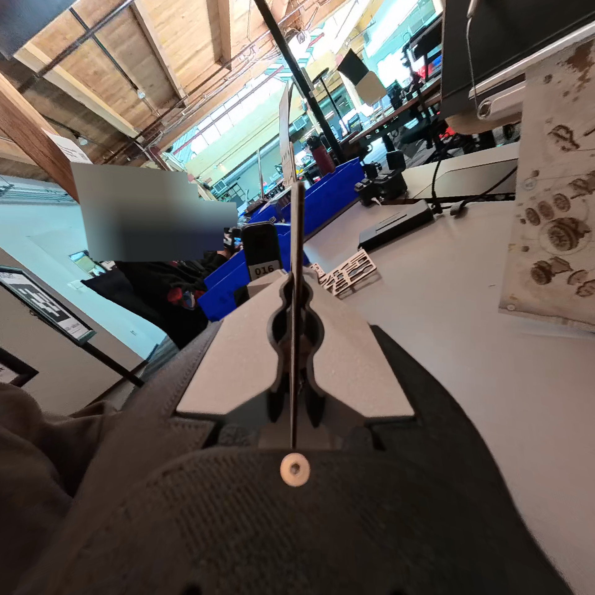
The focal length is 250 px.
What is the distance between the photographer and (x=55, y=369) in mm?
3200

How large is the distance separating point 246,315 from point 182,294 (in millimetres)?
1072

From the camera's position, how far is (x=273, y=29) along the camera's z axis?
50.43 inches

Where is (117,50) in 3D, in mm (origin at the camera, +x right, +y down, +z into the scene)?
(-2448, -3354, 3396)

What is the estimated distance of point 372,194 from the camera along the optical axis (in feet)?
2.23

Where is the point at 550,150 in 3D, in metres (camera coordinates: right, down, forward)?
(0.157, -0.091, 0.155)

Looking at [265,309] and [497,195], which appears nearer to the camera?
[265,309]

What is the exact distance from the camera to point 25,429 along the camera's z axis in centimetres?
27.4

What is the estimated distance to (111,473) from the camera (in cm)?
5.3

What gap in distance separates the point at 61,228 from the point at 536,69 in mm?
5961

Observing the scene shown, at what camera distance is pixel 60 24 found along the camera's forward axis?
2.67 m

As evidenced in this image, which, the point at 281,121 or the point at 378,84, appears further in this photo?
the point at 378,84

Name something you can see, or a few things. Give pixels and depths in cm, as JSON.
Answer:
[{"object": "person", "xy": [154, 289], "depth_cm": 105.3}, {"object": "grey table", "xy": [434, 321], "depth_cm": 25.5}, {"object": "wooden sheet", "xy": [297, 225], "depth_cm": 10.4}]

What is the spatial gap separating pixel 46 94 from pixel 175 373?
5214 mm

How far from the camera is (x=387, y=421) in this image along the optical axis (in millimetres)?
63

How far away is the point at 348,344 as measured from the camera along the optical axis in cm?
8.5

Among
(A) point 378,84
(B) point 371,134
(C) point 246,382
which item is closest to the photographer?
(C) point 246,382

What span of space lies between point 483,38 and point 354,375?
0.30 metres
